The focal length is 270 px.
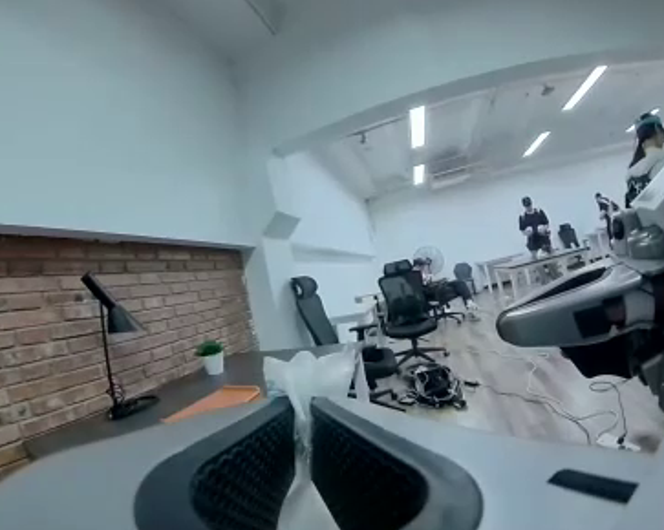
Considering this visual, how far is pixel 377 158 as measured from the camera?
4944 mm

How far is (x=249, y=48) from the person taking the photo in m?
1.946

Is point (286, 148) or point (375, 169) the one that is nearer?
point (286, 148)

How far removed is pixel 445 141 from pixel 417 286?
136.04 inches

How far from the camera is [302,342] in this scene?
2068 millimetres

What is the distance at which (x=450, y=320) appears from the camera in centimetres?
451.2

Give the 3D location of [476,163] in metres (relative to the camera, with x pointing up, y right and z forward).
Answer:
(2.167, 3.145, 5.429)

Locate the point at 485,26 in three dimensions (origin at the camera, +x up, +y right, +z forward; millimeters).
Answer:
(1640, 1105, 1423)

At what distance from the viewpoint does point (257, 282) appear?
188.0 centimetres

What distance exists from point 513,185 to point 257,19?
562.1cm

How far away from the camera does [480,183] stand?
534.5 centimetres

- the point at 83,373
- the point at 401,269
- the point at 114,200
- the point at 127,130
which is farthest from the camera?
the point at 401,269

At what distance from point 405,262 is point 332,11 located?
2.713 meters

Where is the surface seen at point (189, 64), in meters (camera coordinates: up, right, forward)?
(1.380, -0.952, 1.473)

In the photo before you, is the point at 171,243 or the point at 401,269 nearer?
the point at 171,243

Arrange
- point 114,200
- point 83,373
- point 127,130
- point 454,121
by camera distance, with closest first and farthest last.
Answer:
point 83,373 → point 114,200 → point 127,130 → point 454,121

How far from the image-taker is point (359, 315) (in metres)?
2.502

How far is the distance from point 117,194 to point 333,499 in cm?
127.5

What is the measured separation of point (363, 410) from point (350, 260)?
479.1 centimetres

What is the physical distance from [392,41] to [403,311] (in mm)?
2606

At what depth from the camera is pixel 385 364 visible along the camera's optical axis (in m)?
1.860

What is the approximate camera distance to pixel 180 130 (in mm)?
1336

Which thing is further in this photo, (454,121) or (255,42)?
(454,121)
